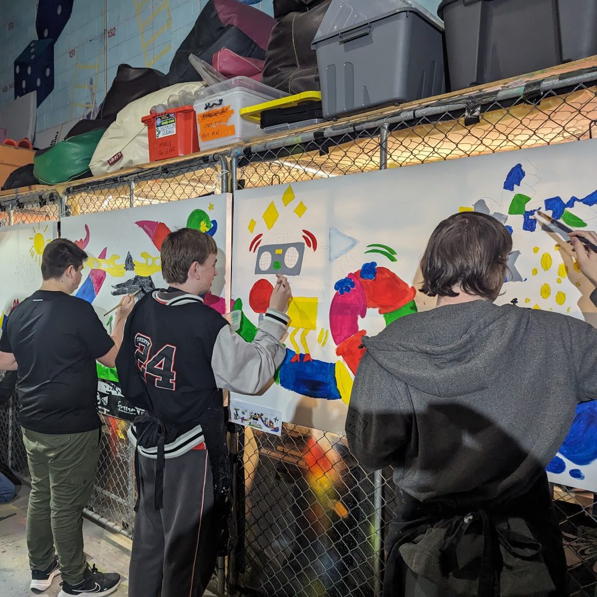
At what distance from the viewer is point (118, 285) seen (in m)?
2.86

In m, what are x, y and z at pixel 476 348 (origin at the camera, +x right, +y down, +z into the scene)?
(0.40, 0.11, 1.13)

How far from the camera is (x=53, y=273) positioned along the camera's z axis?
2506 millimetres

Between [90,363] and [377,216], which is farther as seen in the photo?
[90,363]

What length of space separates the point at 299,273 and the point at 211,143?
852mm

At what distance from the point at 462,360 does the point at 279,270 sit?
112 cm

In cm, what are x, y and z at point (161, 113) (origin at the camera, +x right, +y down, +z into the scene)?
(-72, -98, 264)

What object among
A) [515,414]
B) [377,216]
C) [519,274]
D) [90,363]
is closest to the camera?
[515,414]

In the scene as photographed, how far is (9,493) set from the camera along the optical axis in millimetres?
3482

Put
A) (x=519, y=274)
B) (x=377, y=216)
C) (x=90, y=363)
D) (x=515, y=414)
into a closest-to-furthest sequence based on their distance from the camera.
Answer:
1. (x=515, y=414)
2. (x=519, y=274)
3. (x=377, y=216)
4. (x=90, y=363)

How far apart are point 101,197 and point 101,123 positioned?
0.58 meters

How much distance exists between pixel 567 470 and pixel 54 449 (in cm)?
220

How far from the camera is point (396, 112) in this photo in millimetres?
1796

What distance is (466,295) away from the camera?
123cm

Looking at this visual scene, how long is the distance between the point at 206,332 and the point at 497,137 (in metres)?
1.49

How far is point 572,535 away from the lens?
7.32 feet

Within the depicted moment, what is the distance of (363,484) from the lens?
281 centimetres

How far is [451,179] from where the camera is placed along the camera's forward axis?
166 centimetres

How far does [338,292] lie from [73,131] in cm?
267

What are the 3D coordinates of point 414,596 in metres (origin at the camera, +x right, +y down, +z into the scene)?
(0.29, 0.76, 1.27)

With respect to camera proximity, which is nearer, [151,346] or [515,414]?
[515,414]

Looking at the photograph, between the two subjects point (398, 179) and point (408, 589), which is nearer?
point (408, 589)

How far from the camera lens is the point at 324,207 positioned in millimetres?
1988
